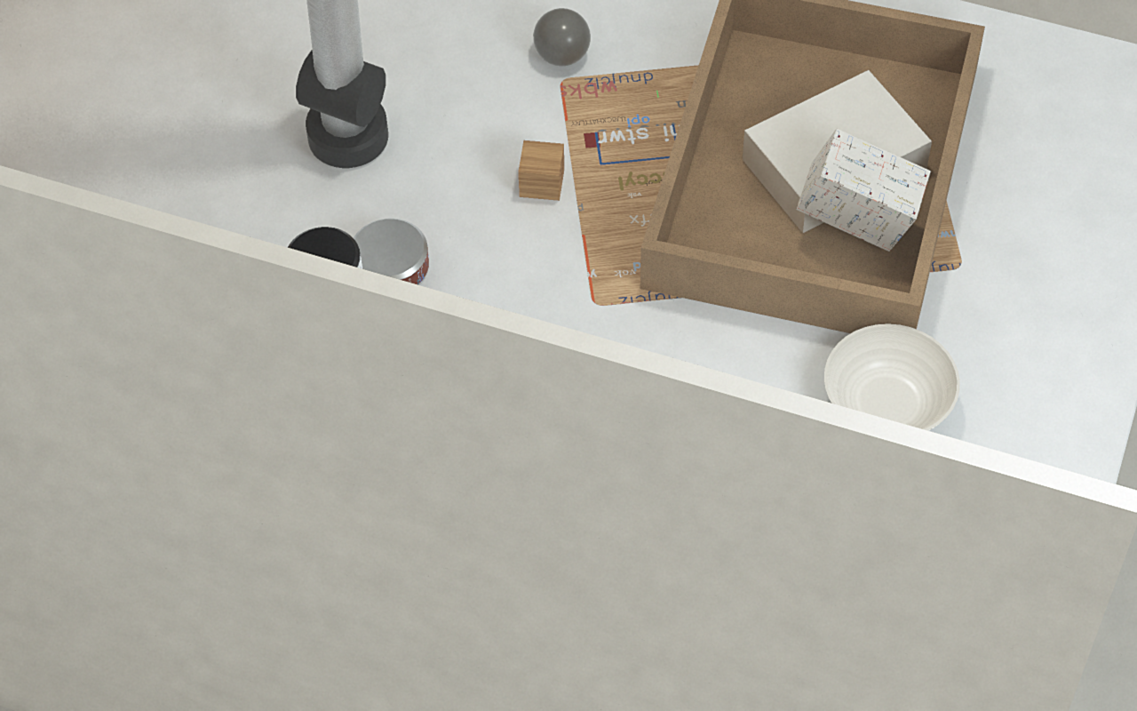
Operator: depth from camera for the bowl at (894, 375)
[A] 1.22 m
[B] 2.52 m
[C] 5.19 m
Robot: [B]
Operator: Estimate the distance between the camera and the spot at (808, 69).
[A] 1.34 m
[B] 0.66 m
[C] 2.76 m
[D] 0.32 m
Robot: [C]
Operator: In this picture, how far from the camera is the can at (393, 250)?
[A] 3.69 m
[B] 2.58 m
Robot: [B]
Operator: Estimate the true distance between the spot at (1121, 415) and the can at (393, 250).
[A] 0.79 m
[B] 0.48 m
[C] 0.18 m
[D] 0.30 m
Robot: [A]
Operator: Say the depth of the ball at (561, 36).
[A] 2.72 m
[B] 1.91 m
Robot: [A]
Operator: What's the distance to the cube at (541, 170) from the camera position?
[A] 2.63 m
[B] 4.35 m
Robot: [A]
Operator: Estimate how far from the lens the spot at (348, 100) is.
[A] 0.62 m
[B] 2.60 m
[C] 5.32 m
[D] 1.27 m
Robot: [B]
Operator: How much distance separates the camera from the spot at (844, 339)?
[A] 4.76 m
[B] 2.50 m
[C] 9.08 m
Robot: [B]
